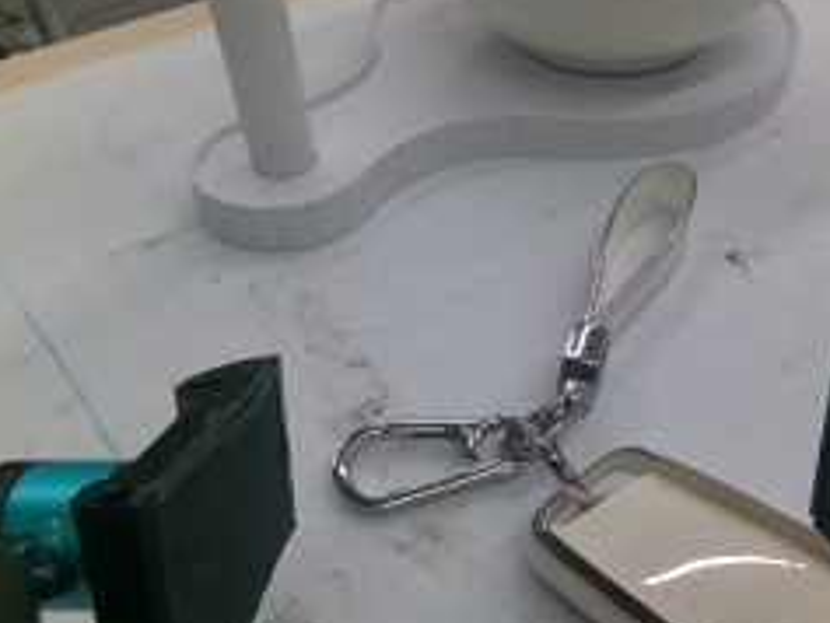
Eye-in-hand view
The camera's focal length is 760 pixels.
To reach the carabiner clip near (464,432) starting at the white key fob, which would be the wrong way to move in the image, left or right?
right
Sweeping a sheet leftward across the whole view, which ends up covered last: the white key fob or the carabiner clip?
the carabiner clip
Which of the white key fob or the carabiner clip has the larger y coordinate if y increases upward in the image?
the carabiner clip
